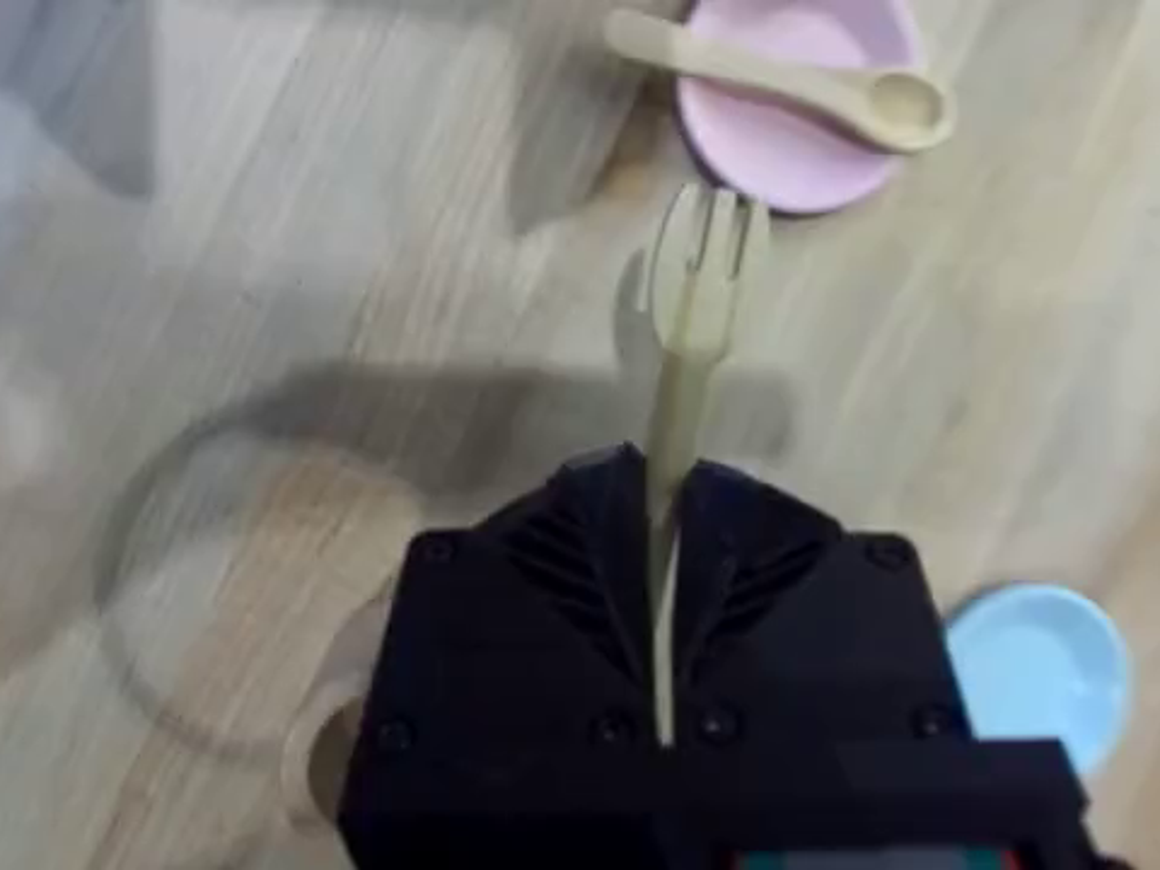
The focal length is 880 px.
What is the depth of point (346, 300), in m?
0.263
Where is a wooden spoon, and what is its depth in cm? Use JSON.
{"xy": [880, 100], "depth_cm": 26.8}
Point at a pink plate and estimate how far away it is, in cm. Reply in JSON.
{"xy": [769, 148], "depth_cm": 27.1}
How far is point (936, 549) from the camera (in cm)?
30.9
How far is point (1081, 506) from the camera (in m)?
0.317
